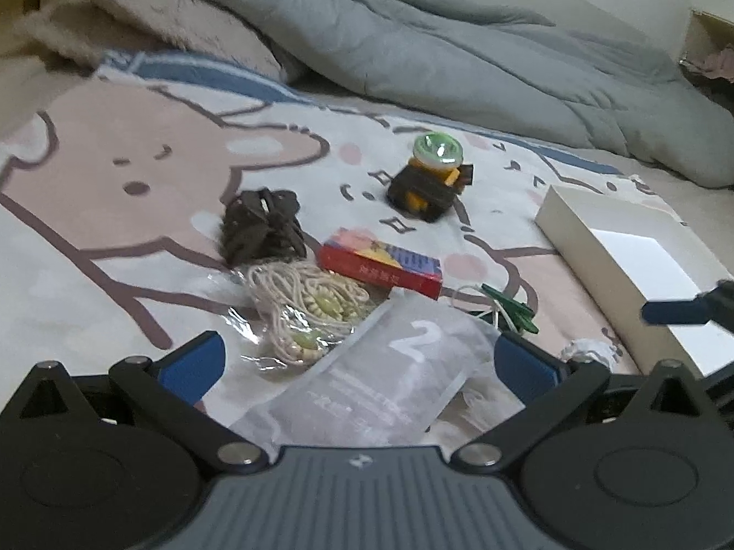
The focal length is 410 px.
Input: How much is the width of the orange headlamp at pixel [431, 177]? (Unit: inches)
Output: My estimate is 2.5 in.
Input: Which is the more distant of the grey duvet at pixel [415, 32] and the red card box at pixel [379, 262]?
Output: That would be the grey duvet.
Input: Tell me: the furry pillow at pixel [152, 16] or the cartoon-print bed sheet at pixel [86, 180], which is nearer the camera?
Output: Going with the cartoon-print bed sheet.
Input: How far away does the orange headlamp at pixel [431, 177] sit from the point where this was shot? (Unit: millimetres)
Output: Around 404 mm.
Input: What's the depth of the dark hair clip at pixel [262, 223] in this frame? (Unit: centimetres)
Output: 28.7 cm or so.
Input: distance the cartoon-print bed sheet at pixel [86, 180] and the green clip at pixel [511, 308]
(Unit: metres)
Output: Estimated: 0.373 m.
